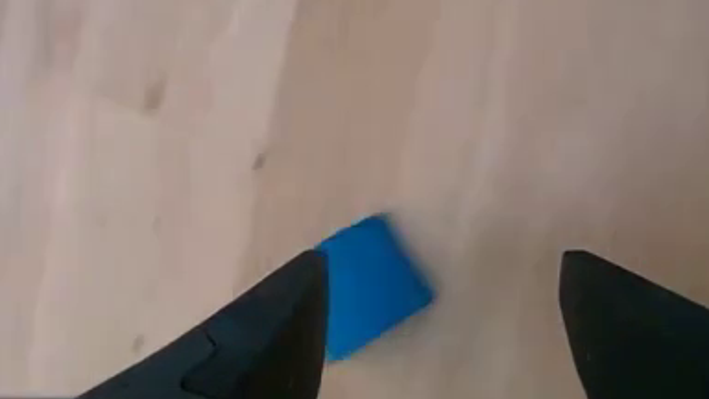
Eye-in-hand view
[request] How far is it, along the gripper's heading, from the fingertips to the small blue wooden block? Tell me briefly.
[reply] Approx. 4.5 centimetres.
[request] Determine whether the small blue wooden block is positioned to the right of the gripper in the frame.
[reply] No.
